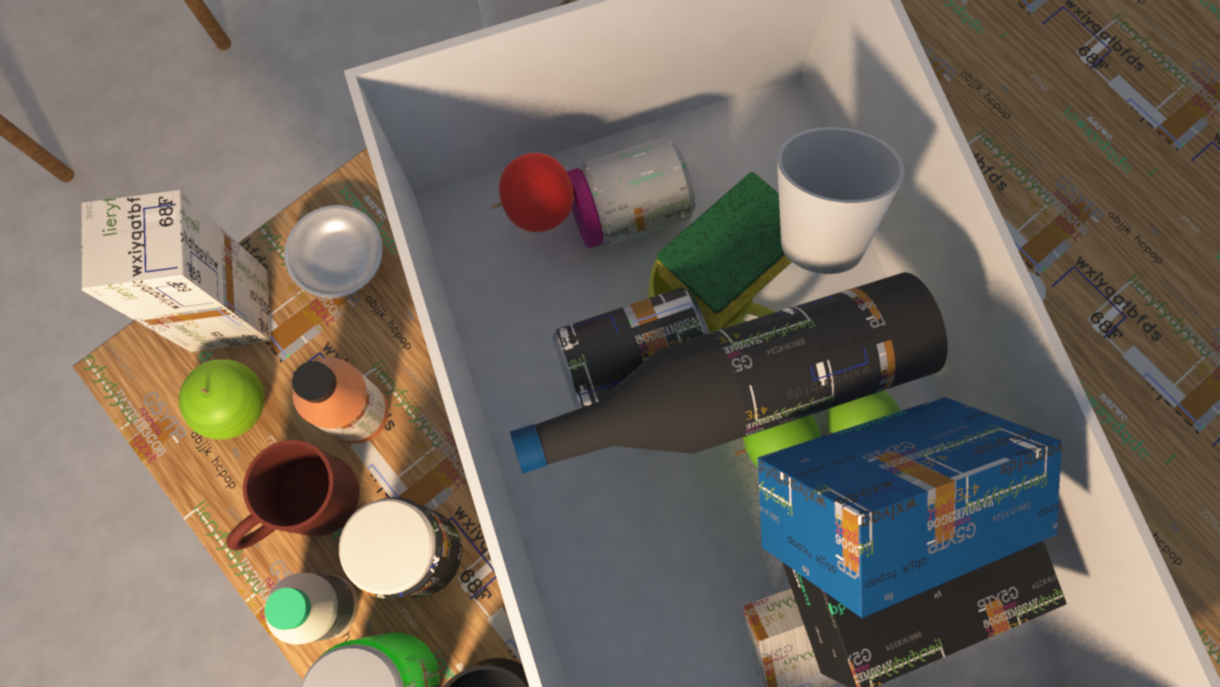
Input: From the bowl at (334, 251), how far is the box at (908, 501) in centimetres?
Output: 56.6
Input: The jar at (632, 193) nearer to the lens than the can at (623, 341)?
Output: No
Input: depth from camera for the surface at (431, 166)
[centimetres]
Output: 85.6
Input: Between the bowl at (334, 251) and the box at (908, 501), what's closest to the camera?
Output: box
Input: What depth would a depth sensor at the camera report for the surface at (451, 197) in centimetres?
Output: 90.1
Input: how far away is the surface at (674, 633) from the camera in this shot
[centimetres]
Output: 80.4
